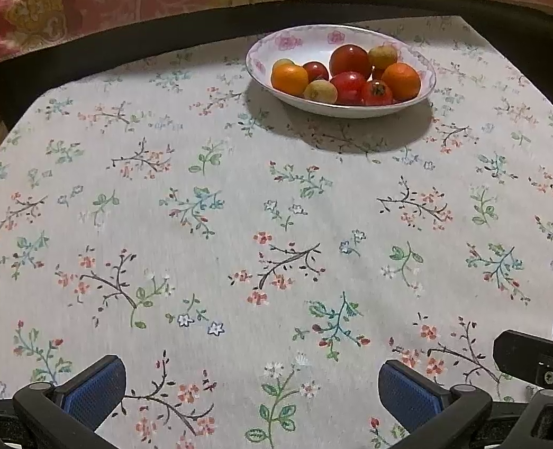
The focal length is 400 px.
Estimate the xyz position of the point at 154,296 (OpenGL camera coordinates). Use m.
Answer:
(-0.074, -0.043, -0.229)

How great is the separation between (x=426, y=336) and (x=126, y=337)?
0.17 metres

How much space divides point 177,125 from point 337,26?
0.23 metres

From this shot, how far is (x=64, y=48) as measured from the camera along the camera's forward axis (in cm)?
40.1

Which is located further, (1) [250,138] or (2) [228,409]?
(1) [250,138]

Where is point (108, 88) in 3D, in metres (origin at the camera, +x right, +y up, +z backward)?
(-0.184, 0.158, -0.399)

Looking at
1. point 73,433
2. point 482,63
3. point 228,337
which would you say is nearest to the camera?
point 73,433

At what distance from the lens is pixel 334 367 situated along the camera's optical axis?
20.0 cm

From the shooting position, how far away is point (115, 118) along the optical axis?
1.180ft

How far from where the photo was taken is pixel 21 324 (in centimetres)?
21.1

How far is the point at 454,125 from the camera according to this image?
0.35m

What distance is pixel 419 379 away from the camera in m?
0.11

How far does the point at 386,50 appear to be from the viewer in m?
0.33

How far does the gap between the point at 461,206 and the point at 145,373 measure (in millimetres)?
248

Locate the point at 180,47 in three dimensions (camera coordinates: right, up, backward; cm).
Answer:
(-11.4, 22.0, -44.2)

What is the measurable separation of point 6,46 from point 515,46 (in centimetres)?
71.5

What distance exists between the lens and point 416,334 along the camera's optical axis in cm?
21.2

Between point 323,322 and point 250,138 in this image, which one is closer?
point 323,322

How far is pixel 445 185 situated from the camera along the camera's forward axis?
0.968 feet

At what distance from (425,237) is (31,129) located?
38.2 centimetres

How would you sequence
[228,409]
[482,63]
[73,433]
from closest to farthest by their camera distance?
[73,433], [228,409], [482,63]

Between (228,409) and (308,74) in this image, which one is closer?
(228,409)

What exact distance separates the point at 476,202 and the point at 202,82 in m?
0.29
